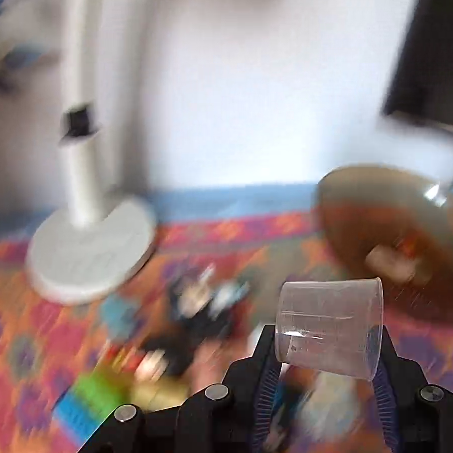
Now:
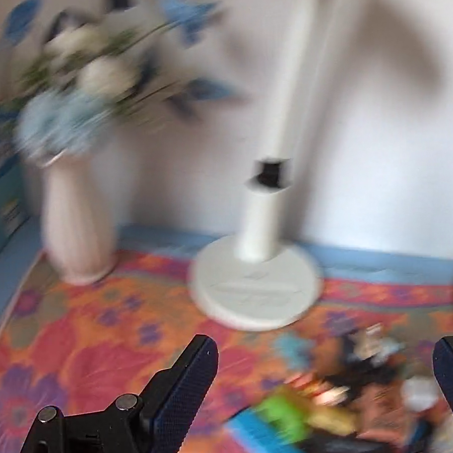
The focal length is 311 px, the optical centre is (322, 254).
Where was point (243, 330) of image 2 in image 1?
[73, 303]
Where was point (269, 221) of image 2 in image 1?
[88, 176]
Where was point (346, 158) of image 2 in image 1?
[175, 87]
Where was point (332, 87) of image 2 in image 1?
[146, 16]
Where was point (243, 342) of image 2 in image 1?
[72, 317]
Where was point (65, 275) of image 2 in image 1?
out of view
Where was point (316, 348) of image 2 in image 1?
[144, 309]
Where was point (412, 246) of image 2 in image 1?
[280, 173]
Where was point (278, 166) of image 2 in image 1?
[85, 112]
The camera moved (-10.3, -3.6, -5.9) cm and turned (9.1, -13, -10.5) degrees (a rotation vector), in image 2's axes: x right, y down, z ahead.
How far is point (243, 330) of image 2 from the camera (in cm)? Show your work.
In image 1: (73, 303)
Lens distortion: too large to triangulate
Estimated depth ≈ 31.6 cm
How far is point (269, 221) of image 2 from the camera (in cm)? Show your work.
In image 1: (88, 176)
Lens distortion: too large to triangulate
Estimated depth ≈ 36.2 cm
